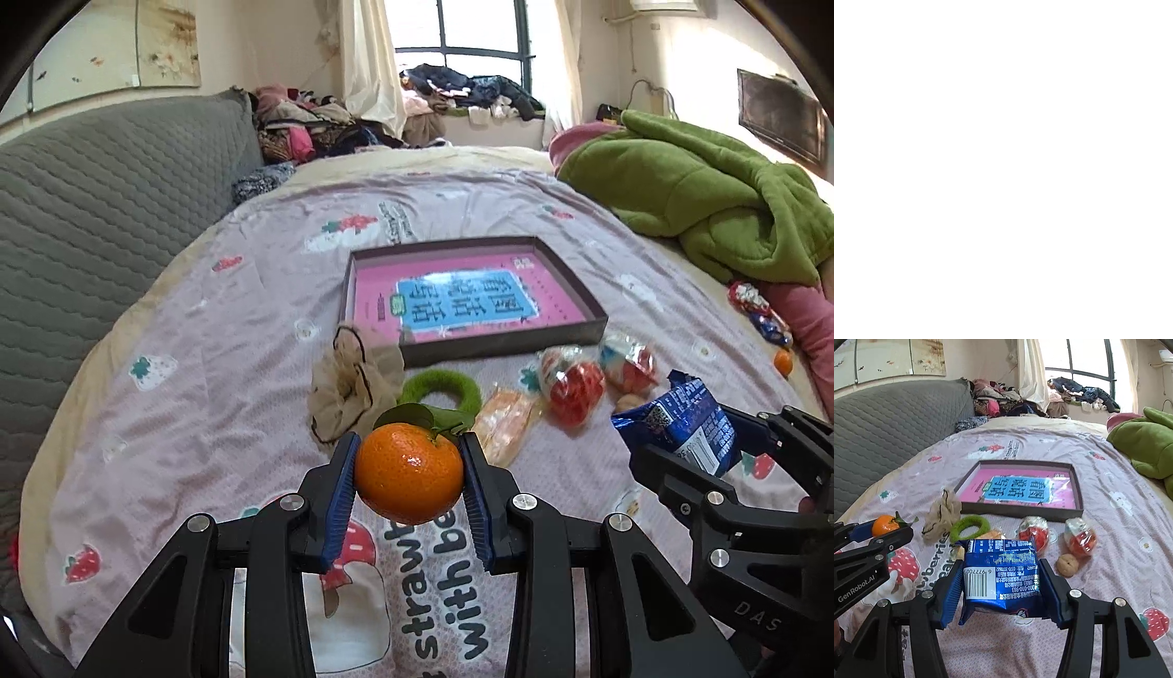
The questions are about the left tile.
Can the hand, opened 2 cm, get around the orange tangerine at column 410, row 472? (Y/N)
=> N
